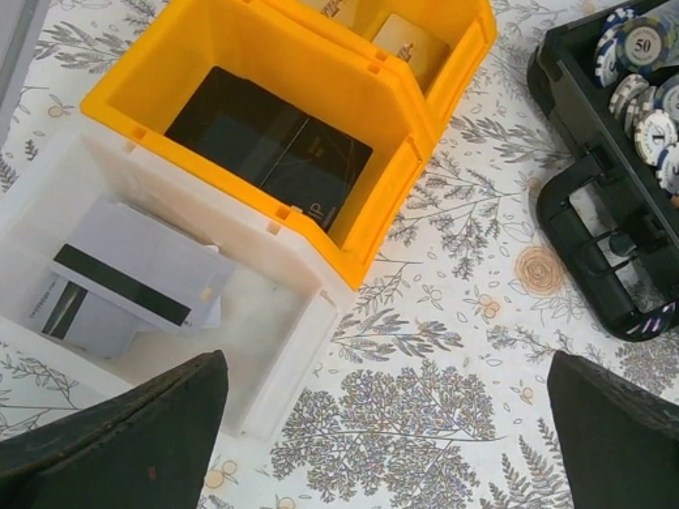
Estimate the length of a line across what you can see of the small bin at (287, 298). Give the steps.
Actual size ≈ 11.9 cm
Opposite edges: (89, 385), (199, 180)
Size in the image = sqrt((199 - 89)^2 + (385 - 180)^2) = 233 px
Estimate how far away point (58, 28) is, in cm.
39.0
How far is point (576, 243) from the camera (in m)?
0.412
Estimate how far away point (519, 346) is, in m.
0.403
